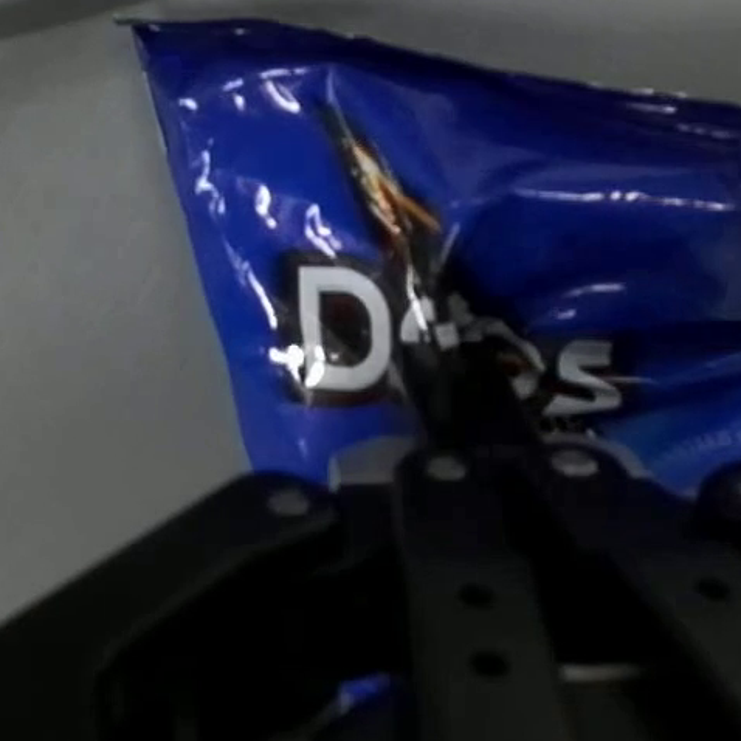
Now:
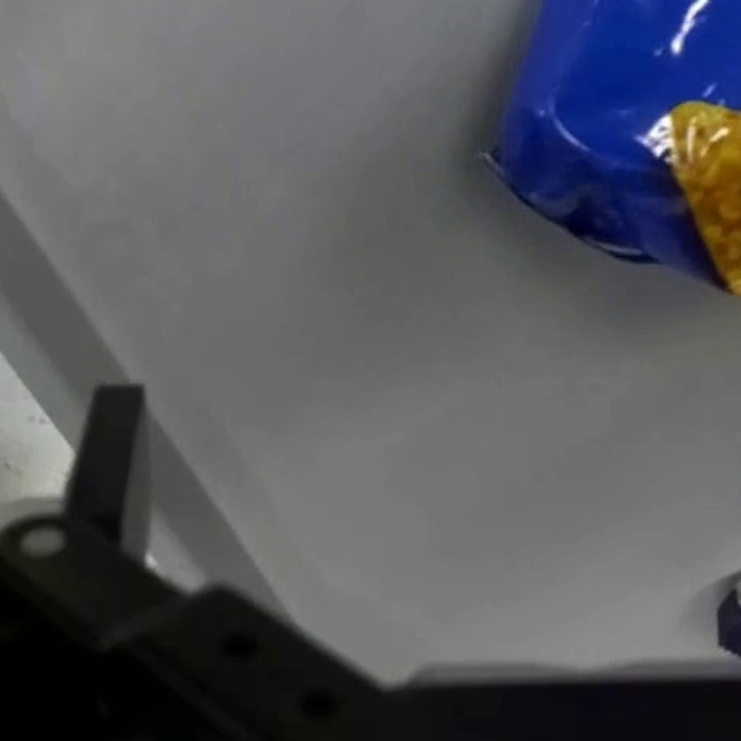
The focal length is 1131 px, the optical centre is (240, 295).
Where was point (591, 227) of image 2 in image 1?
hidden
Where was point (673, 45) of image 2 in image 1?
hidden
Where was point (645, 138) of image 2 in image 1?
hidden
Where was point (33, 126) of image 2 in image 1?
out of view
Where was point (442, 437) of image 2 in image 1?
hidden
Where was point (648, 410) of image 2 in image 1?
hidden
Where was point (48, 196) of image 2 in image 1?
out of view
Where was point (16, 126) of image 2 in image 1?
out of view
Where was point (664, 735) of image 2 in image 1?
on the gripper
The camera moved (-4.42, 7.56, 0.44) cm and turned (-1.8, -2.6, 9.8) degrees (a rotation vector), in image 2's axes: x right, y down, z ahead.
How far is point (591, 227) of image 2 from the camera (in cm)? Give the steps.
Same point in image 1: hidden, so can't triangulate
Estimated depth ≈ 23.3 cm
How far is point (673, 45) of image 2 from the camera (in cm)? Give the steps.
Same point in image 1: hidden, so can't triangulate
Estimated depth ≈ 19.6 cm
